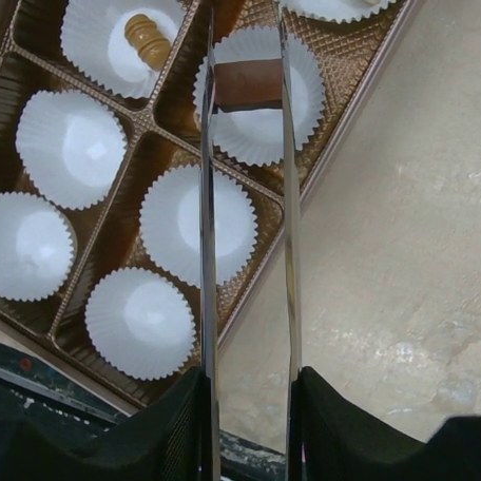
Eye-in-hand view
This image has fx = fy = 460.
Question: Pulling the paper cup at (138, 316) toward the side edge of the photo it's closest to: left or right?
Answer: Left

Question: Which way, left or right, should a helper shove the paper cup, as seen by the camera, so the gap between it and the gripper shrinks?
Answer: Right

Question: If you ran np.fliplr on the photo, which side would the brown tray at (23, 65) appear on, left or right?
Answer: Right

